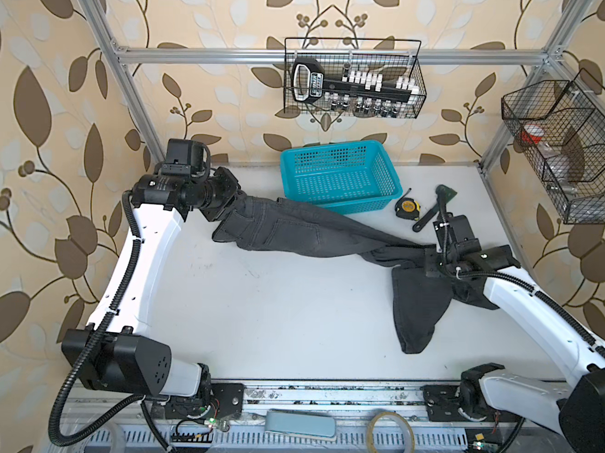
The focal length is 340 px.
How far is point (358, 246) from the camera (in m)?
0.881
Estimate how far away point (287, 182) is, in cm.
104.2
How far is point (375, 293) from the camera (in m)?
0.932
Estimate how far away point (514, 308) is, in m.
0.523
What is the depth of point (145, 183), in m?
0.514
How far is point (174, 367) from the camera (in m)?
0.562
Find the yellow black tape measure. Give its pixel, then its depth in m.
(407, 208), 1.066 m
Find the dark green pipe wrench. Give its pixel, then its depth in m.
(446, 193), 1.129 m
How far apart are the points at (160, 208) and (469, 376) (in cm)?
66.4
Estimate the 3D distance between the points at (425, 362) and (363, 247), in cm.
31.5
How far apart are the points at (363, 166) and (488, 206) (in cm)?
43.3
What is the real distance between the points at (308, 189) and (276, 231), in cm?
38.7
